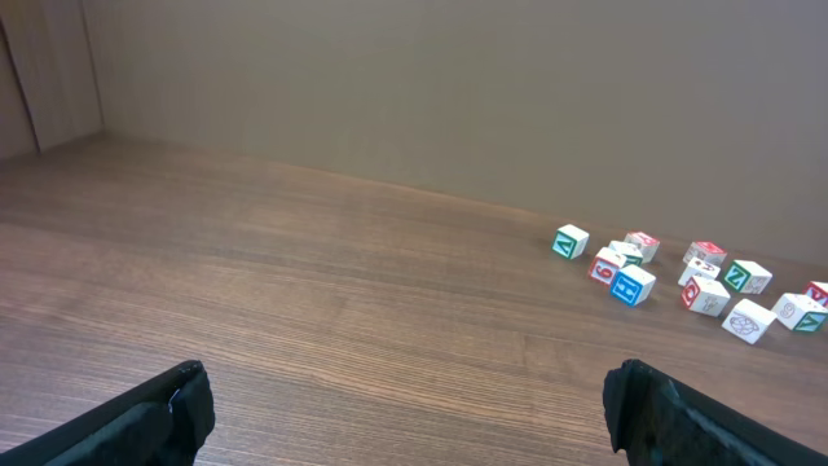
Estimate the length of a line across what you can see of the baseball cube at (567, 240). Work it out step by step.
Physical size ≈ 3.6 cm
Edges: (556, 235), (584, 249)
Apparent size = sqrt((584 - 556)^2 + (249 - 235)^2) = 31 px
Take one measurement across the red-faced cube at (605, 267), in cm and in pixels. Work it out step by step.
Physical size ≈ 4.0 cm
Edges: (598, 281), (614, 251)
Apparent size = sqrt((614 - 598)^2 + (281 - 251)^2) = 34 px
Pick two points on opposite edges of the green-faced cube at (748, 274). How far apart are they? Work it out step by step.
Physical size ≈ 3.9 cm
Edges: (738, 290), (756, 263)
Apparent size = sqrt((756 - 738)^2 + (290 - 263)^2) = 32 px
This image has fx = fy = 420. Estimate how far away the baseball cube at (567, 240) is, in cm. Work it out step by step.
Distance = focal length * physical size / apparent size = 420 * 3.6 / 31 = 48.8 cm
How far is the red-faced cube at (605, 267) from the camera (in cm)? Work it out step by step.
Distance = focal length * physical size / apparent size = 420 * 4.0 / 34 = 49.4 cm
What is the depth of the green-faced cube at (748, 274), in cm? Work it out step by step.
Distance = focal length * physical size / apparent size = 420 * 3.9 / 32 = 51.2 cm
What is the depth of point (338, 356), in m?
0.33
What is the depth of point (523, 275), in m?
0.47
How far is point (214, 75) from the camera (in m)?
0.59
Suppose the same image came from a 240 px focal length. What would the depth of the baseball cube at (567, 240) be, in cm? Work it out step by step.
Distance = focal length * physical size / apparent size = 240 * 3.6 / 31 = 27.9 cm
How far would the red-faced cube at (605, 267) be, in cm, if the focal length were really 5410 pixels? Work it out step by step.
Distance = focal length * physical size / apparent size = 5410 * 4.0 / 34 = 636.5 cm
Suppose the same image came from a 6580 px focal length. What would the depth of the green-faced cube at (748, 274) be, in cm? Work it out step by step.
Distance = focal length * physical size / apparent size = 6580 * 3.9 / 32 = 801.9 cm
